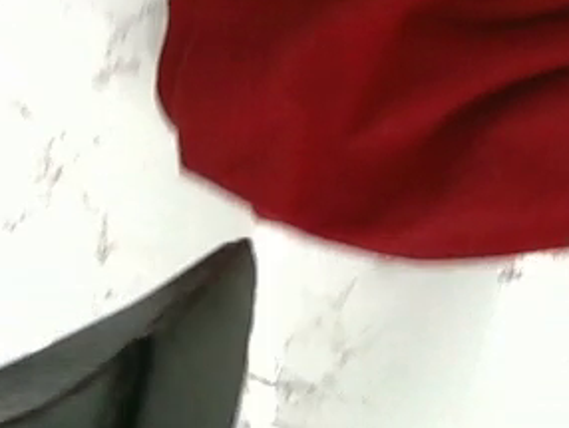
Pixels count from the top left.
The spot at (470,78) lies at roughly 220 millimetres from the camera.
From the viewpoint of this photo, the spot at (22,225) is 285 millimetres away.
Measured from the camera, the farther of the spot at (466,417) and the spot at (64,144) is the spot at (466,417).
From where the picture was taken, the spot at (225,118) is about 239 millimetres away.
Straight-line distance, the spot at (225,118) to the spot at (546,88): 96 millimetres.
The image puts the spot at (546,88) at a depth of 219 millimetres.
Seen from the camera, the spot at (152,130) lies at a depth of 254 millimetres.
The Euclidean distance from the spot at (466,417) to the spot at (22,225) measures 188 millimetres.
